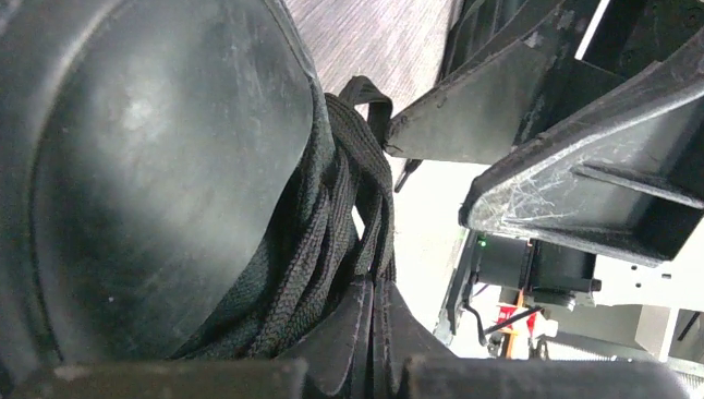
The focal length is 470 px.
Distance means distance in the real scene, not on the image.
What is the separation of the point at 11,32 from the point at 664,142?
157 millimetres

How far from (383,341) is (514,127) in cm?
13.1

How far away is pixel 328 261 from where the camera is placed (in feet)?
0.34

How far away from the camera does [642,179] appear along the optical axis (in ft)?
0.46

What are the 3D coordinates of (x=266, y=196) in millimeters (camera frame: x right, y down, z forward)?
(-14, 0, 77)

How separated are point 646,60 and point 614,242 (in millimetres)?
69

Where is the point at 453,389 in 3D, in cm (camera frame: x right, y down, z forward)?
(0.7, 1.3, 3.2)

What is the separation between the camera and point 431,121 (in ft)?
0.57

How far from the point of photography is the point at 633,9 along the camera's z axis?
18.2cm

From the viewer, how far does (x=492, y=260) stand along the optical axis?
0.55 meters

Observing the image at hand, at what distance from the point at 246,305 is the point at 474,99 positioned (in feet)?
0.41

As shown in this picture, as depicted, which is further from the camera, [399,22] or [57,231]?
[399,22]

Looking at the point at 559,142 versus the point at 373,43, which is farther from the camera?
the point at 373,43

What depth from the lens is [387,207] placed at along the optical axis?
0.413 ft

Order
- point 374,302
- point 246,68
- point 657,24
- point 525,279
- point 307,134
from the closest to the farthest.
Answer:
point 246,68 → point 307,134 → point 374,302 → point 657,24 → point 525,279

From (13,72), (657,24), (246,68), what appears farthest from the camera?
(657,24)

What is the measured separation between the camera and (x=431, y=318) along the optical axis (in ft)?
1.43

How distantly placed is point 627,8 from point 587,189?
0.311 ft

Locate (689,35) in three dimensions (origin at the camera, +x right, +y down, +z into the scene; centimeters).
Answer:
(11.2, -5.4, 15.2)

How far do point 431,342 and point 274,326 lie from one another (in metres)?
0.03

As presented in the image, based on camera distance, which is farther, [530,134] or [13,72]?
[530,134]

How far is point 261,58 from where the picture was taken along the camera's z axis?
0.07m

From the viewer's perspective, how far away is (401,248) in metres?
0.31
